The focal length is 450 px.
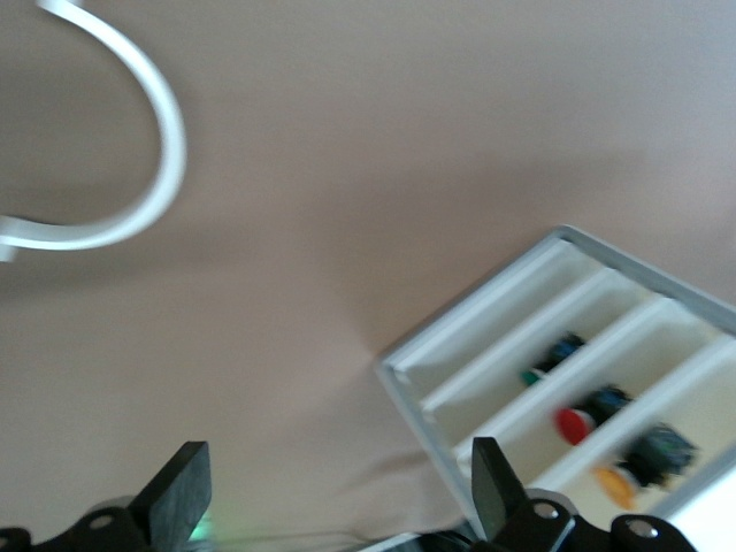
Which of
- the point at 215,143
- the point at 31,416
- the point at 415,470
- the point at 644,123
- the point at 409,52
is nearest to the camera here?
the point at 215,143

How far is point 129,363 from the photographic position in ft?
1.339

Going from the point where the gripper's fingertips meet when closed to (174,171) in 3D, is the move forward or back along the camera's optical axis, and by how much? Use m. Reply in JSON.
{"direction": "forward", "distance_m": 0.163}

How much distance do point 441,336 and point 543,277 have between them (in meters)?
0.140

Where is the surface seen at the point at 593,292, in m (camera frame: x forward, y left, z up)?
(0.470, -0.236, -0.012)

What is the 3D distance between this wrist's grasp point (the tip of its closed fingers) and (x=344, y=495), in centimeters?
54.3

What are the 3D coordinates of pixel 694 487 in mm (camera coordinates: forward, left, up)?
(324, -236, -151)

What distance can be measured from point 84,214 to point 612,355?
0.469 meters

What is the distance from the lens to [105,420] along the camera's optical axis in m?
0.428

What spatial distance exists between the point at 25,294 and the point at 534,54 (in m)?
0.478

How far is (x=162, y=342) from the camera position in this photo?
0.410m

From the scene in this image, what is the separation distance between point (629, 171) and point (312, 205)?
15.53 inches

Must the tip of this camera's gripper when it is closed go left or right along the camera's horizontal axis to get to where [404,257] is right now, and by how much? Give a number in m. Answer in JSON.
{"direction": "right", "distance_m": 0.045}

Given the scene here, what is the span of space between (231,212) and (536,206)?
1.094 ft

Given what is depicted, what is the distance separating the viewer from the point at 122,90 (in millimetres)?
301

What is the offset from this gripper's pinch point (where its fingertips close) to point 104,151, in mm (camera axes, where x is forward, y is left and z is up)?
(152, 181, 155)

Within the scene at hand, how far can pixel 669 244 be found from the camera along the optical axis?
641mm

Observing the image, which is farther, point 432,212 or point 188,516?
point 432,212

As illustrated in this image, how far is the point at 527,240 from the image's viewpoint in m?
0.527

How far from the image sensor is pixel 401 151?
407 mm

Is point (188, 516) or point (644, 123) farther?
point (644, 123)

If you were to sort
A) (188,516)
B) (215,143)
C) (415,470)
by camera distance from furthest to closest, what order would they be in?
1. (415,470)
2. (215,143)
3. (188,516)

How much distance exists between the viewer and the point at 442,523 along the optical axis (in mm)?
811

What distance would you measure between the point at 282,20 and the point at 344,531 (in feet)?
2.277

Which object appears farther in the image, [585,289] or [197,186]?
[585,289]

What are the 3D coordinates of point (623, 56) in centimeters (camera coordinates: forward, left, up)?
(44.7, -25.5, 22.7)

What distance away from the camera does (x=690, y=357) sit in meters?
0.418
